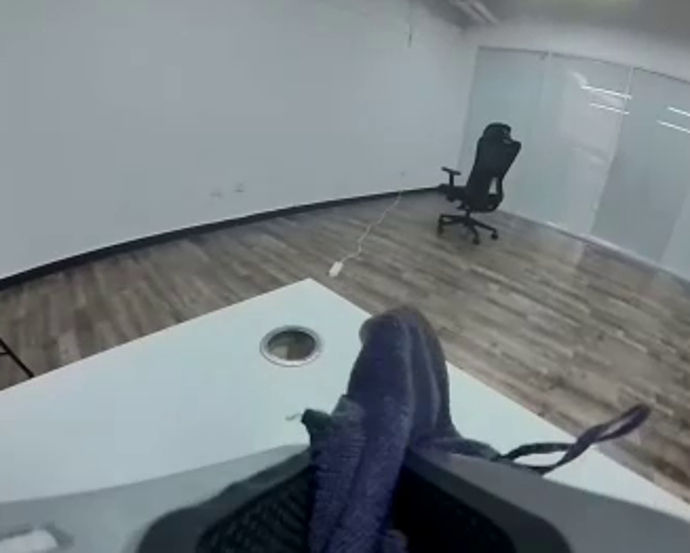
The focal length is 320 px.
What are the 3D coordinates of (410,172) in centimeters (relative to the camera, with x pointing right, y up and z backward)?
(86.2, 140.1, -411.4)

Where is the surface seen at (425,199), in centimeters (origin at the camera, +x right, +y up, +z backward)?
(107.2, 104.6, -417.0)

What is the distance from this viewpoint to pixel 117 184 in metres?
2.025

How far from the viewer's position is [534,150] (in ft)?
12.104

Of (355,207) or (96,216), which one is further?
(355,207)

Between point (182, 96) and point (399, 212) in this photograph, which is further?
point (399, 212)

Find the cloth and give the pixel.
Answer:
(361, 490)

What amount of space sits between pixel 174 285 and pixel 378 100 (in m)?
2.854

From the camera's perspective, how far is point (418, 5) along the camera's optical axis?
10.070 feet

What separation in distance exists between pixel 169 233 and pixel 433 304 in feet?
6.914

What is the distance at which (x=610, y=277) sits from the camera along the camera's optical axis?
247.0 centimetres

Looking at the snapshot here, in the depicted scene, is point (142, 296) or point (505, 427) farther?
point (142, 296)

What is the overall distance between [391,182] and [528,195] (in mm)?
1892

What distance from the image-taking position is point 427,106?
3.828 metres

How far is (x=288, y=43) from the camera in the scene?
2.419 meters

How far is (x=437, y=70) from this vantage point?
12.110ft

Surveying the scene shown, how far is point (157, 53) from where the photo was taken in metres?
1.839

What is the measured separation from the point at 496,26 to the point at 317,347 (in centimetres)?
518.9
